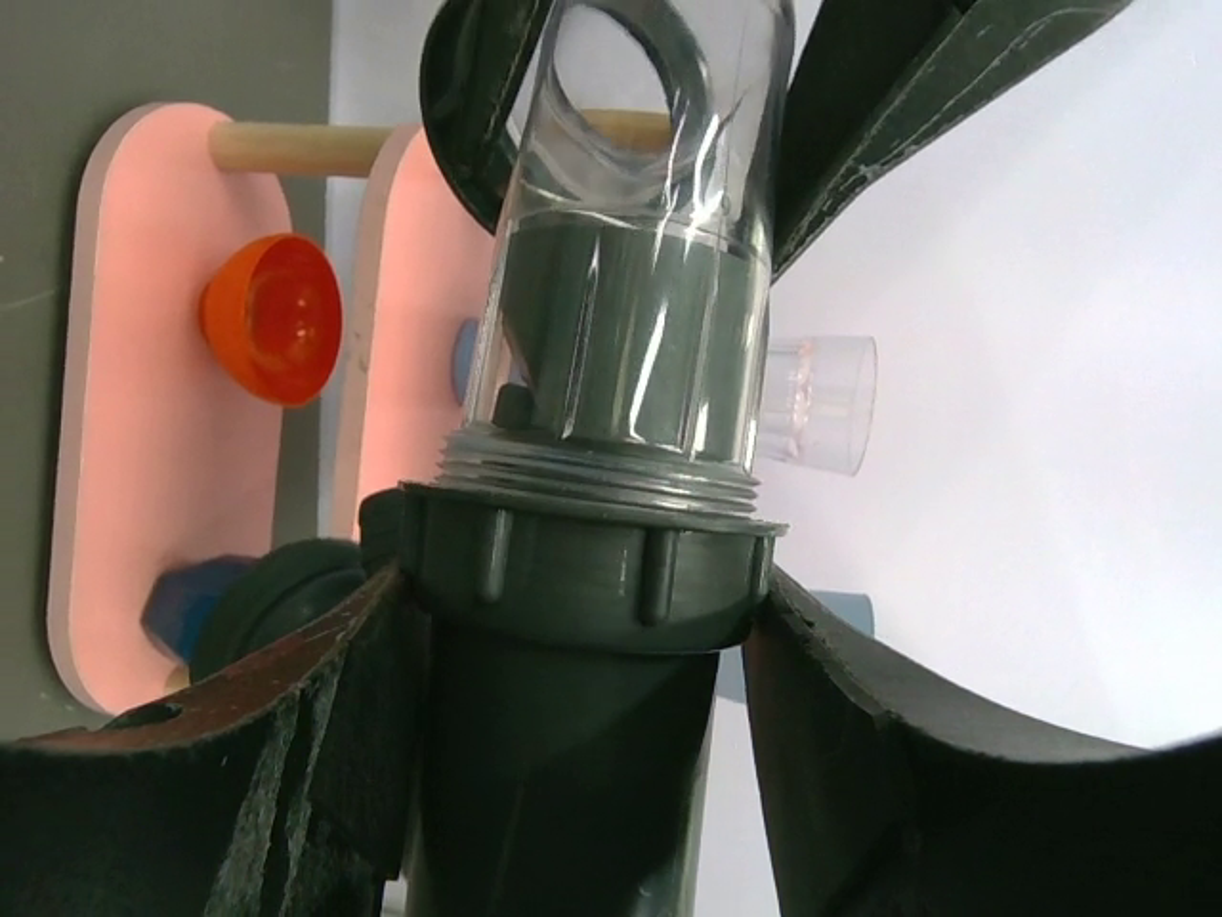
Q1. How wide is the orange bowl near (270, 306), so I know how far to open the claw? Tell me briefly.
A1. Around 100 mm, I'd say.

